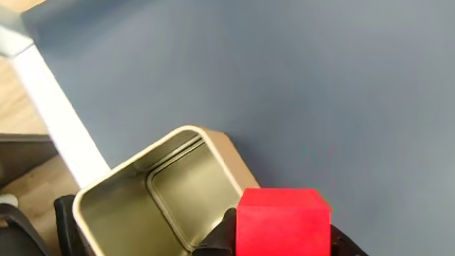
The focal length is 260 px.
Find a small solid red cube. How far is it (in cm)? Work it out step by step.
Pixel: (282, 252)
Endpoints: (236, 245), (329, 246)
Size in the image = √((329 - 236)² + (246 - 245)²) = 93 px
True size ≈ 3.6 cm
Distance = focal length × true size / size in the image = 260 × 3.6 / 93 = 10.1 cm
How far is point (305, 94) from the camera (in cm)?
20.0
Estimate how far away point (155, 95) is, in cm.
19.7
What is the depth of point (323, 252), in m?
0.099
